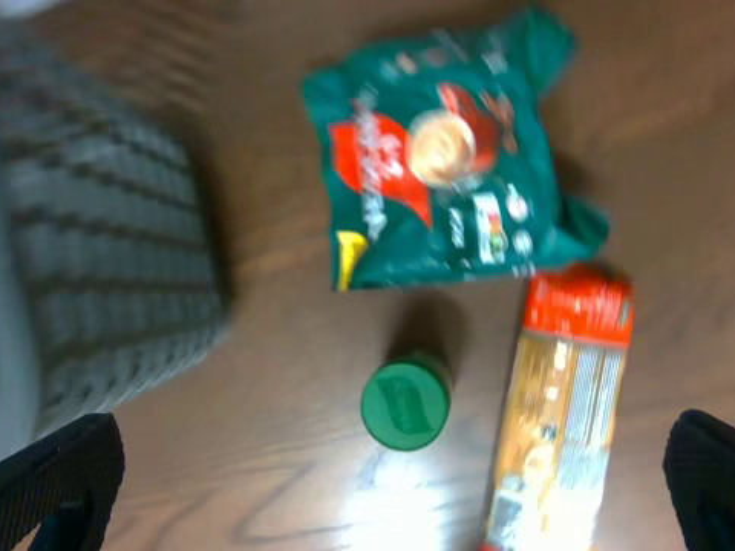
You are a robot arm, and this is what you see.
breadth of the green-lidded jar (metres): 0.065
